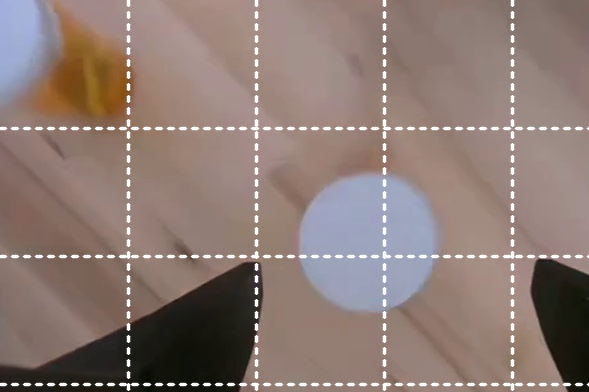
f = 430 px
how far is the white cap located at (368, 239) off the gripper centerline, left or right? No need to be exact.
Left: 5 millimetres.

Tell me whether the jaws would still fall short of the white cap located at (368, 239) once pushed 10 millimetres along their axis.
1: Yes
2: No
1: Yes

